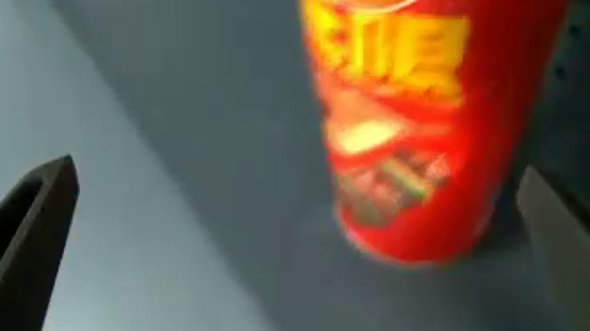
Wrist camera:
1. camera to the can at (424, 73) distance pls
around 15.2 centimetres
